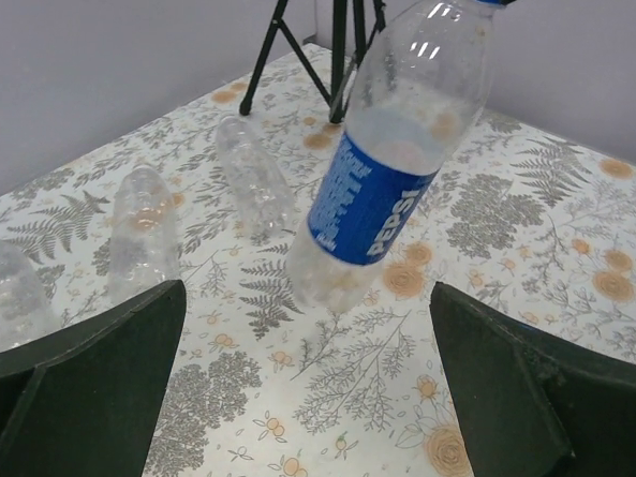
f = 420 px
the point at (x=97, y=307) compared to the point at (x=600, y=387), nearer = The point at (x=600, y=387).
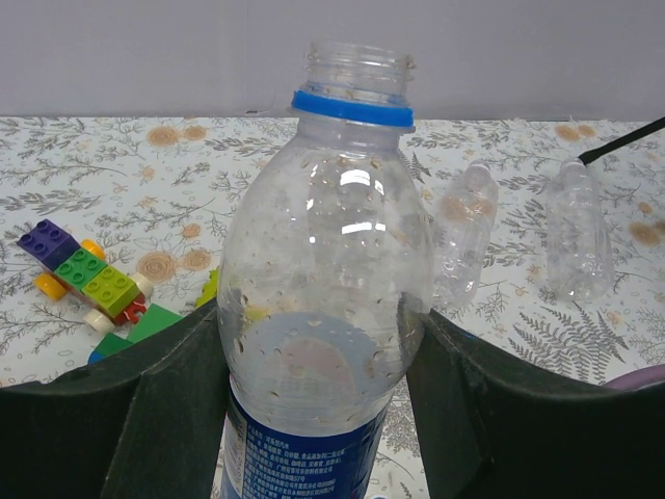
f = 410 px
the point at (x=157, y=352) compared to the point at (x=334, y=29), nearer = The point at (x=157, y=352).
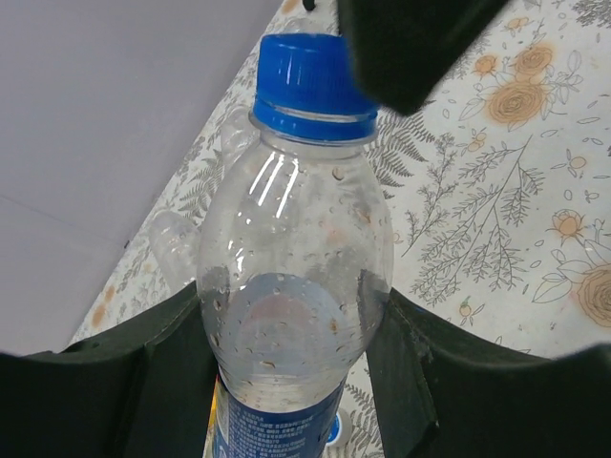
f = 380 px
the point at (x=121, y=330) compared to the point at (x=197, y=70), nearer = The point at (x=121, y=330).
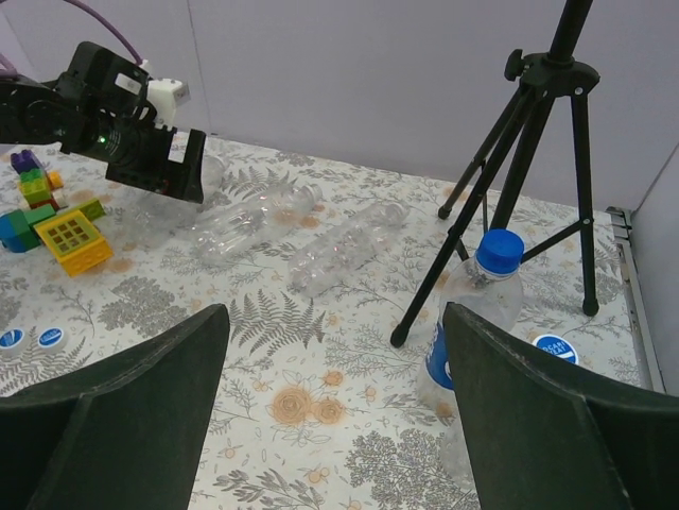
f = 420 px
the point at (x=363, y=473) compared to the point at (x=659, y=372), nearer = The point at (x=363, y=473).
